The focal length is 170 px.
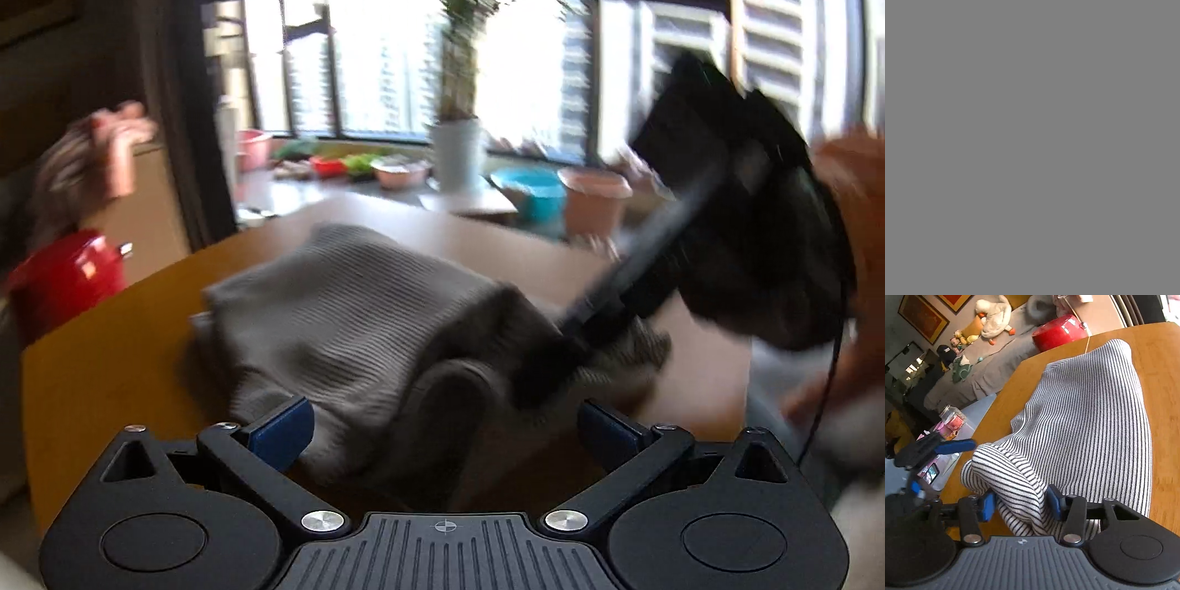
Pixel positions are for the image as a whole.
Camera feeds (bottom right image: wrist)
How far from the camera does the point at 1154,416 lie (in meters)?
0.168

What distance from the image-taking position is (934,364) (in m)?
2.408

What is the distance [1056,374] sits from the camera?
0.277 metres

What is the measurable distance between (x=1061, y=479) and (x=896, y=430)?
2.881 meters

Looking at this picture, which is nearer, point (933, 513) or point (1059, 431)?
point (933, 513)

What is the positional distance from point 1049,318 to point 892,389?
2999mm

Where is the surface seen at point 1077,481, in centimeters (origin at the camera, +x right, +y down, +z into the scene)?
(4.1, 3.4, 14.8)

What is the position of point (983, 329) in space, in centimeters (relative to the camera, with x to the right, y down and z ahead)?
(-52.1, -128.1, 153.4)

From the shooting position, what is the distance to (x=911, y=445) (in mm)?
212

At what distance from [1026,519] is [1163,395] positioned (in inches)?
8.94

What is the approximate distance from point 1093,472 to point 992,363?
4.649 feet

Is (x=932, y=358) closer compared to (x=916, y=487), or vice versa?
(x=916, y=487)

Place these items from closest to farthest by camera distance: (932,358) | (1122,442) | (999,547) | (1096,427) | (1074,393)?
(999,547) < (1122,442) < (1096,427) < (1074,393) < (932,358)

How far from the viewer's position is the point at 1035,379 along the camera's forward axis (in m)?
0.407

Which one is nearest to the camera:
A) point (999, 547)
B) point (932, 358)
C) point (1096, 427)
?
point (999, 547)

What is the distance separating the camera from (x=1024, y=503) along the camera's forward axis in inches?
4.48

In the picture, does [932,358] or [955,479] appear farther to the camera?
[932,358]

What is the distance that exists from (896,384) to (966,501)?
3.664 m

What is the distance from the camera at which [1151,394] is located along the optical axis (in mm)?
186

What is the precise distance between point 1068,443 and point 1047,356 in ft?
1.278

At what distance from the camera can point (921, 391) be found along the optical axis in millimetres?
2188

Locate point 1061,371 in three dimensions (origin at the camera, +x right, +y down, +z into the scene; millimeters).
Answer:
(50, -121, 271)

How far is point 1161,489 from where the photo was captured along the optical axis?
0.122 metres
